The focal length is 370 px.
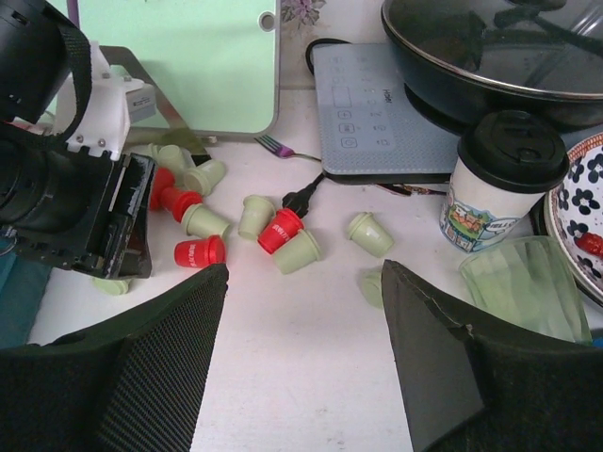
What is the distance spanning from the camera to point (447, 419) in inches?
3.19

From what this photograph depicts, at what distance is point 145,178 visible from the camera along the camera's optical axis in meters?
0.285

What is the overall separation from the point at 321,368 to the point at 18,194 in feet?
0.803

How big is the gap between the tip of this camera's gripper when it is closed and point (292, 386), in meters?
0.187

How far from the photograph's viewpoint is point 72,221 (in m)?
0.254

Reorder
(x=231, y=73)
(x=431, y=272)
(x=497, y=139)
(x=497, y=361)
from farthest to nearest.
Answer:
(x=231, y=73) → (x=431, y=272) → (x=497, y=139) → (x=497, y=361)

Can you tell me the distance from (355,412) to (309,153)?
11.87 inches

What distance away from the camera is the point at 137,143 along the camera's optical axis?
0.453 metres

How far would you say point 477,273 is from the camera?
313mm

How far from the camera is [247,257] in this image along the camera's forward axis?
377 millimetres

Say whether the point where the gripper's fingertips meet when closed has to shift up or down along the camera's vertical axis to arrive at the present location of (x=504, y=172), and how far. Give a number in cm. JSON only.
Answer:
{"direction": "up", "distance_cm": 6.2}

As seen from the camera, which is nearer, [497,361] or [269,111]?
[497,361]

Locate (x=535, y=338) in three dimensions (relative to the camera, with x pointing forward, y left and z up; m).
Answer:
(0.072, -0.046, -0.022)

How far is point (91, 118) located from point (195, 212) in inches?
5.55

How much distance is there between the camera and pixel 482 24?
17.76 inches

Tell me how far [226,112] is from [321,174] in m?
0.129

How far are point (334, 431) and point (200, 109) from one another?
0.345m

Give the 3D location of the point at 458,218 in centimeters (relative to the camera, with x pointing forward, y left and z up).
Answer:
(36.0, -15.0, 0.9)

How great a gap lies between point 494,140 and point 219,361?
0.294 meters

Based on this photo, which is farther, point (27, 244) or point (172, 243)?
point (172, 243)

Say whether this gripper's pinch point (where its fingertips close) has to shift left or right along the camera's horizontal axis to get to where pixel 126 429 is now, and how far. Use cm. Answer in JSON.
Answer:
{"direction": "left", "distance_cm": 2.9}

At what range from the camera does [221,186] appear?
0.436 metres

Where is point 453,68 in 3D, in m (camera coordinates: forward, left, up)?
(0.331, -0.135, 0.144)

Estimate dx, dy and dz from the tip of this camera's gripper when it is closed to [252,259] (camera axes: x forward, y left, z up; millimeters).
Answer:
(226, 46, -13)

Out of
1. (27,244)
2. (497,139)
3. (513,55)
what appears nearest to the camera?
(27,244)

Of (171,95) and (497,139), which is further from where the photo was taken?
(171,95)

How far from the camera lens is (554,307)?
290 millimetres
